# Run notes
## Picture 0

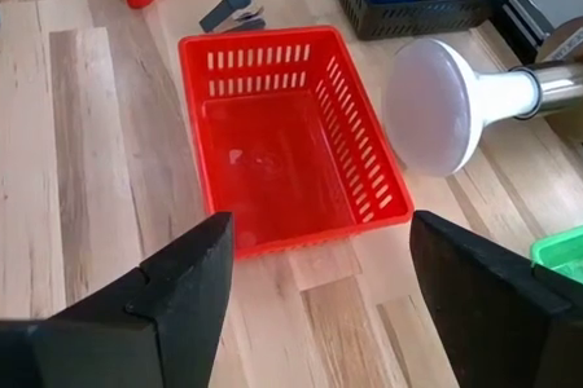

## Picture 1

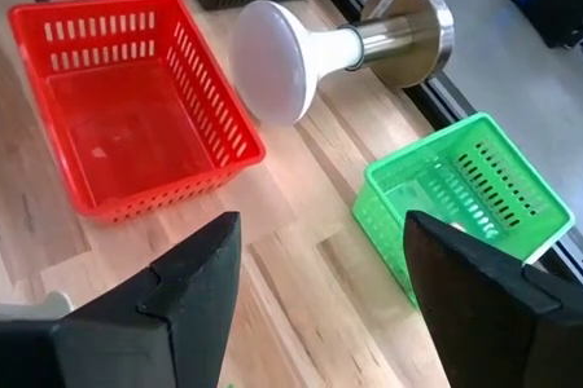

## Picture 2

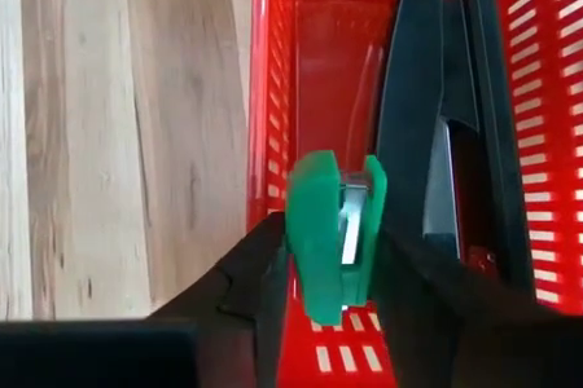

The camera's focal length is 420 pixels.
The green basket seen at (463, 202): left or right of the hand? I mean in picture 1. right
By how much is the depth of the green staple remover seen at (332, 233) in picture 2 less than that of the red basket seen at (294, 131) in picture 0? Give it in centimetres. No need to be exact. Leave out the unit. 23
